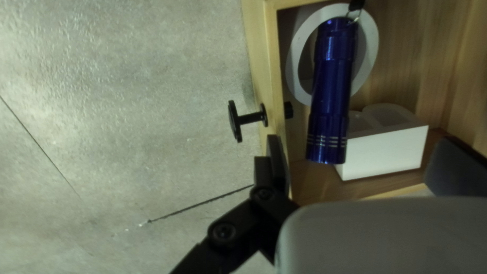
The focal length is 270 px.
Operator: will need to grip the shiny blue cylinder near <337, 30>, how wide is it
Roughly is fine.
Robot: roughly 2 cm
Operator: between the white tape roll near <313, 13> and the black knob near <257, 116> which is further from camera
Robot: the black knob
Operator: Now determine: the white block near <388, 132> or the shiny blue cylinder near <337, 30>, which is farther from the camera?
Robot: the white block
